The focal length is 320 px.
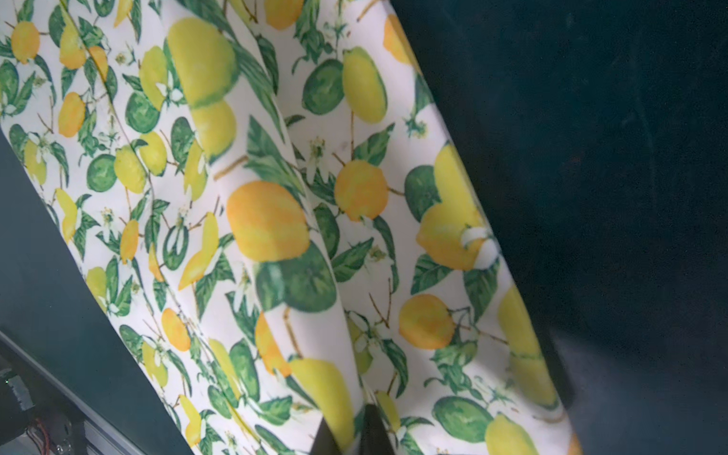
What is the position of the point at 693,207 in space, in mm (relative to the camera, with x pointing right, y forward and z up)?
(93, 97, 5)

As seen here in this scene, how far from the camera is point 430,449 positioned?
4.91 inches

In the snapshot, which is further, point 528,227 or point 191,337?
point 191,337

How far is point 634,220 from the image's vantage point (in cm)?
10.2

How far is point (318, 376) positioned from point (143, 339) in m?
0.16

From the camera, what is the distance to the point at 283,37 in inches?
4.52

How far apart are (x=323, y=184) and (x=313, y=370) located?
6.3 centimetres

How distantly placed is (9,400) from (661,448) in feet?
1.62

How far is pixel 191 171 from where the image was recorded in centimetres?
14.1

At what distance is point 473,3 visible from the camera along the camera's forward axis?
0.359 feet

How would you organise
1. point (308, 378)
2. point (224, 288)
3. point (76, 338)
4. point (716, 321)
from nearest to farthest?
point (308, 378) → point (716, 321) → point (224, 288) → point (76, 338)

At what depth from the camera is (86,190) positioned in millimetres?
170

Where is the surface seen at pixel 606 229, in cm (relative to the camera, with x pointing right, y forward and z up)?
(7.5, 10.5, -0.1)

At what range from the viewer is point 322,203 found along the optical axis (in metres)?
0.12

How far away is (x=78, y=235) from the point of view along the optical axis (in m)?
0.18

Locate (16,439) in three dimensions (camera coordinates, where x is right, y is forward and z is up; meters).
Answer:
(-0.366, 0.307, -0.208)

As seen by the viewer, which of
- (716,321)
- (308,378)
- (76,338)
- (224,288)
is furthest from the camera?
(76,338)

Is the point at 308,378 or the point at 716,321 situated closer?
the point at 308,378

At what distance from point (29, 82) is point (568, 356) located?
0.957 feet

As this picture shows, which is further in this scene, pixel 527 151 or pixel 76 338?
pixel 76 338

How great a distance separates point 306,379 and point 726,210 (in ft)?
0.40

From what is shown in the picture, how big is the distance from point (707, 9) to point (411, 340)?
0.12 meters

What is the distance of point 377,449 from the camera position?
0.07m
